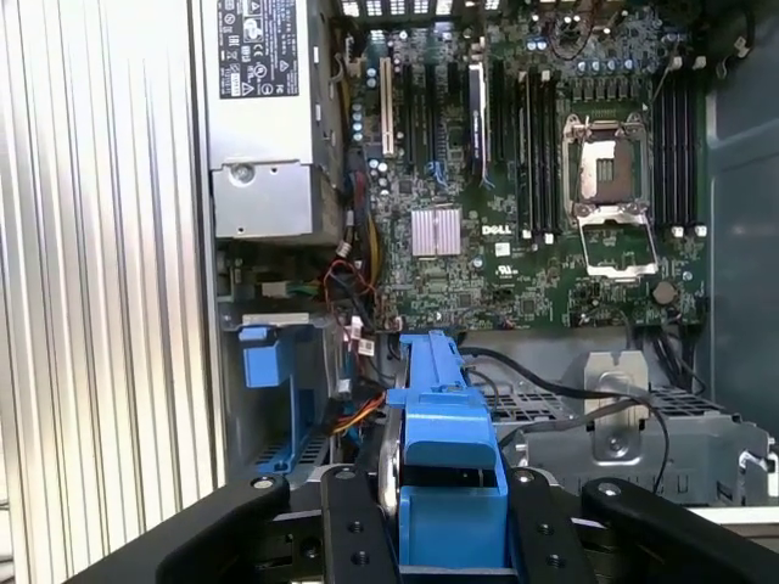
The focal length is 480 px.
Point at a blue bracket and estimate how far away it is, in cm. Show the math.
Location: (450, 523)
Opposite edges: (404, 454), (498, 446)
Size in the image = √((498 - 404)² + (454 - 446)²) = 94 px
Physical size ≈ 2.0 cm
Depth = focal length · physical size / size in the image = 480 · 2.0 / 94 = 10.2 cm
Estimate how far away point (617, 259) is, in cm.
44.5
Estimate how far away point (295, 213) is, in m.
0.306
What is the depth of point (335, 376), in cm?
36.1
